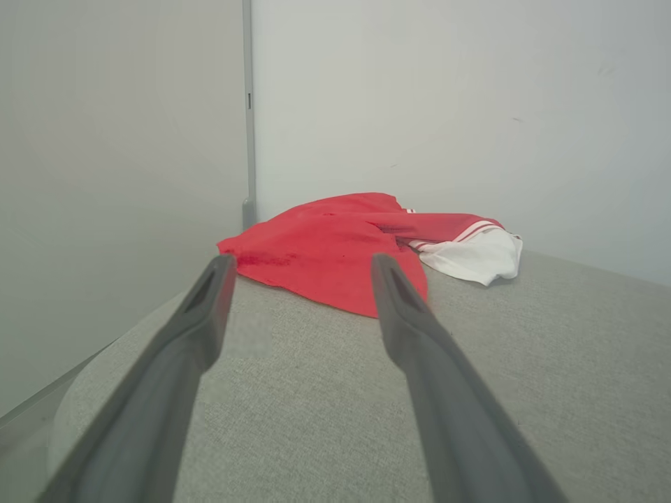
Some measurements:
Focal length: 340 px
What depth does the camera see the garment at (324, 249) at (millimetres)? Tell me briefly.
Roughly 418 mm from the viewpoint.
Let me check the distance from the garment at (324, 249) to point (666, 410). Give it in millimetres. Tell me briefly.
My estimate is 332 mm.
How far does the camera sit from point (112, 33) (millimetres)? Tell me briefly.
Estimated at 512 mm.
